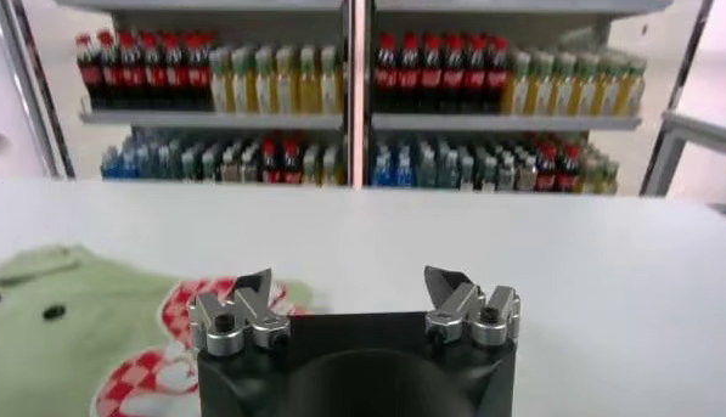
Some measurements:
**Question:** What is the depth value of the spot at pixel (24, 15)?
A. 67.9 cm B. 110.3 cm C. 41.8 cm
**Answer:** B

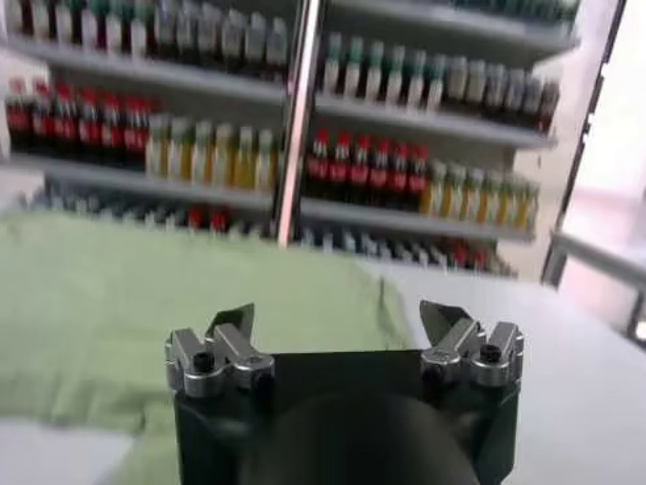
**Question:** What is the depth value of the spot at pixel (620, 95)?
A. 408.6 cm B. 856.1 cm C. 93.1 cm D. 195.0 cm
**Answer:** D

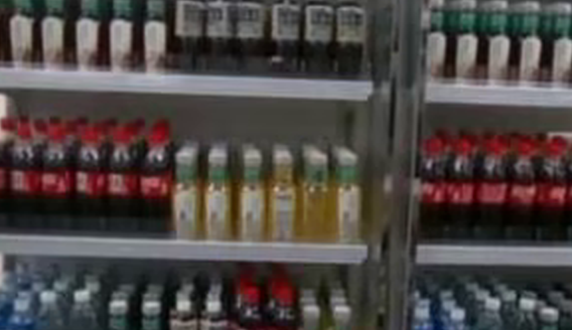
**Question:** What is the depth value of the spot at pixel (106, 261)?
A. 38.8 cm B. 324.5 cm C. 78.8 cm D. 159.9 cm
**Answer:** D

